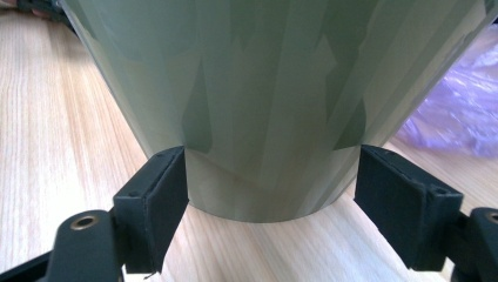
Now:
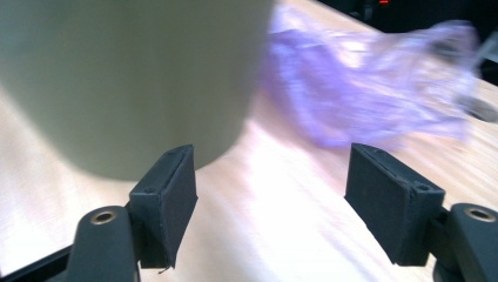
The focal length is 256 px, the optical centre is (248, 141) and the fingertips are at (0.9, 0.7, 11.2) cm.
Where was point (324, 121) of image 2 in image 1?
[424, 119]
